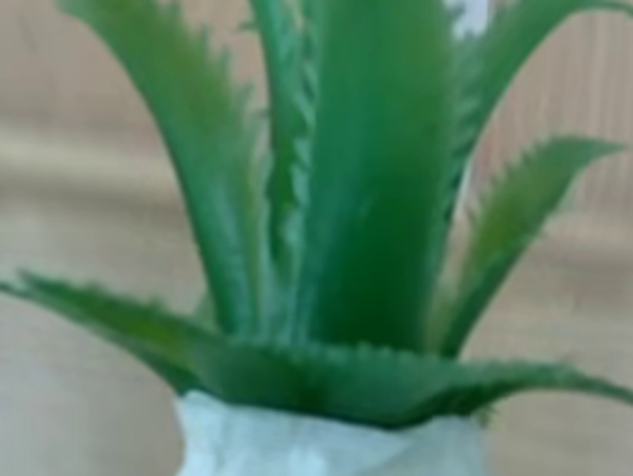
The estimated depth of the surface at column 63, row 419 from the camera is 22.9 cm.
The estimated depth of the surface at column 27, row 455 from the camera is 22.6 cm.
The estimated depth of the surface at column 526, row 434 from the camera is 21.6 cm.
The estimated depth of the surface at column 41, row 336 from the camera is 23.8 cm.
The estimated depth of the surface at column 58, row 139 from the camera is 26.4 cm.
The estimated depth of the surface at column 598, row 400 from the camera is 21.7 cm.
The distance separating the surface at column 58, row 139 and the surface at column 526, row 434 is roughly 14.6 cm.
The direct distance between the surface at column 27, row 455 and the surface at column 68, row 254 works out to 5.4 cm.
